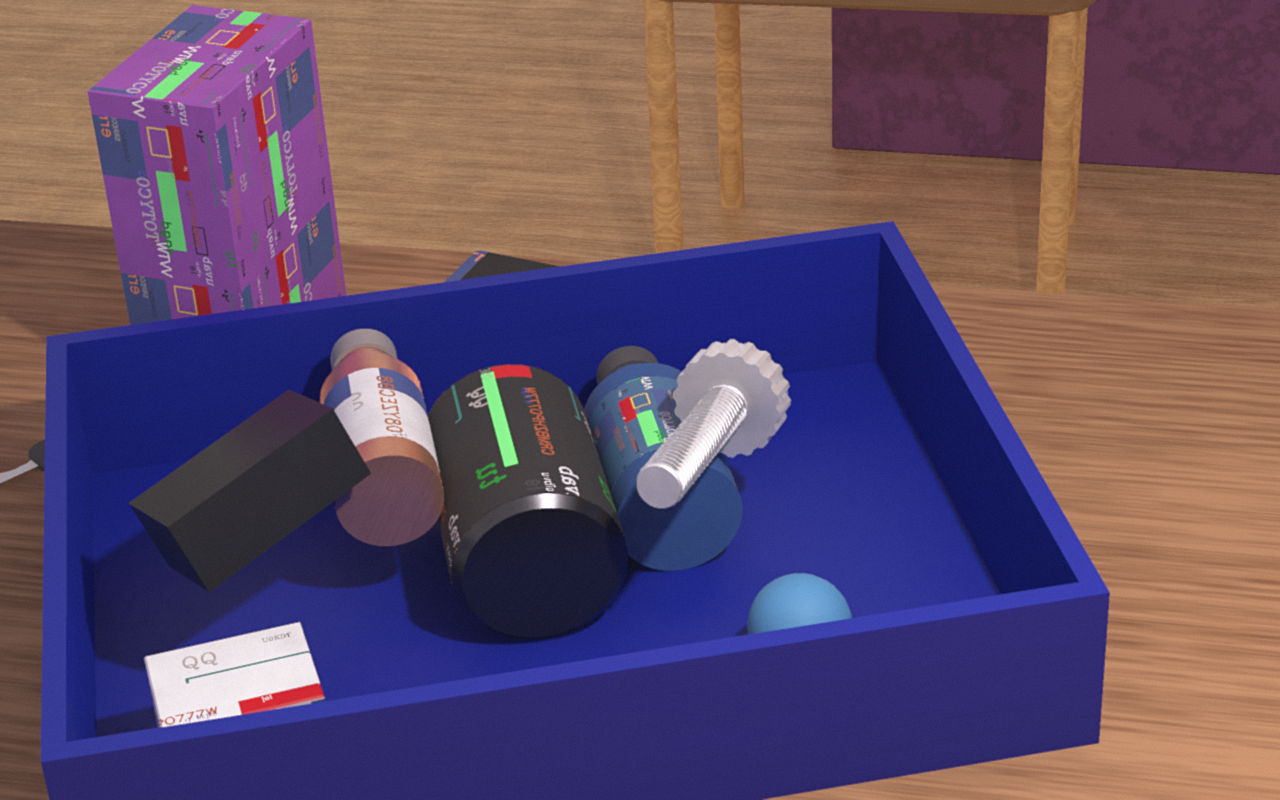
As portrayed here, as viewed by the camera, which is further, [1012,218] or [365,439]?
[1012,218]

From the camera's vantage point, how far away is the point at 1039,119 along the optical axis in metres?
2.928

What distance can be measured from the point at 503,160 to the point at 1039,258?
2.706 ft

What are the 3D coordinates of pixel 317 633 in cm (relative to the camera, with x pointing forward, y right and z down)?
(106.6, -13.7, 10.0)

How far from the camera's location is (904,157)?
2984mm

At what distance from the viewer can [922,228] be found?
9.313ft

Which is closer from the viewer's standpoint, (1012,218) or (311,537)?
(311,537)

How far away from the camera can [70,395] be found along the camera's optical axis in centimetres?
112.0

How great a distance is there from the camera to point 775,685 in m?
0.941

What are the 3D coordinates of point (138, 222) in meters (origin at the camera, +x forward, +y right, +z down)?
(1.167, -0.234, -0.083)

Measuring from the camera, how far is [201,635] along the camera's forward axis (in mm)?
1068

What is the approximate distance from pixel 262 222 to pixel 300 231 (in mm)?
40

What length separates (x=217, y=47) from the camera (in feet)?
3.831

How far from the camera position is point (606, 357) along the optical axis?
116.7 cm

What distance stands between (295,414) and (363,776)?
168mm

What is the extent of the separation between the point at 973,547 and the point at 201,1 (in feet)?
8.404

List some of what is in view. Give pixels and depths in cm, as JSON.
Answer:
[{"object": "can", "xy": [524, 504], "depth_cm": 101.5}, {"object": "bolt", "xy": [716, 417], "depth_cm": 103.7}]
